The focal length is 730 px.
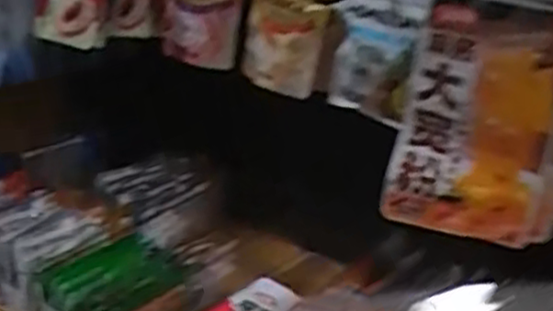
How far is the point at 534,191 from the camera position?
19.08 inches

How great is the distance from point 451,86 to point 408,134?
43 millimetres

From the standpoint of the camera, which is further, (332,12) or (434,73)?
(332,12)

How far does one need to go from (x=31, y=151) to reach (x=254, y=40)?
11.78 inches

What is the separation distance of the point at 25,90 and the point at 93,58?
0.076 m

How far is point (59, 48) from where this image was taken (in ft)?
1.978

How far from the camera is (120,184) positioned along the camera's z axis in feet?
2.395

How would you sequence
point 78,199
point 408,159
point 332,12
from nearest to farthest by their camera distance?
point 408,159 < point 332,12 < point 78,199

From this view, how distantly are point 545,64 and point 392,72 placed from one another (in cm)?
12.0

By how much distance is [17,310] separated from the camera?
0.623m

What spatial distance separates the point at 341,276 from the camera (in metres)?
0.620

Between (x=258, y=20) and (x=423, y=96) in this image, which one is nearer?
(x=423, y=96)

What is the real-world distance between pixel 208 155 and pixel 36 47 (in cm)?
22.2

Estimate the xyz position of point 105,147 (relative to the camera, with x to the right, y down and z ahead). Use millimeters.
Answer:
(-207, -10, 873)

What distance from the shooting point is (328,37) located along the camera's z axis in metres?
0.596

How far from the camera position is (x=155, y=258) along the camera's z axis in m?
0.641

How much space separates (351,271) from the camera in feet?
2.025

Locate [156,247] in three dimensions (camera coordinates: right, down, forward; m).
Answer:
(-0.106, 0.081, 0.643)

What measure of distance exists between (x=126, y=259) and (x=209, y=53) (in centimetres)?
20.0

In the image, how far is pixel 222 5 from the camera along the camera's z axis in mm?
639

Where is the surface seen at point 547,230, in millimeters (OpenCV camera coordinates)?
(179, 50, 501)

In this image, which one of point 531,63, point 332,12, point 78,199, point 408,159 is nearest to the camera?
point 531,63
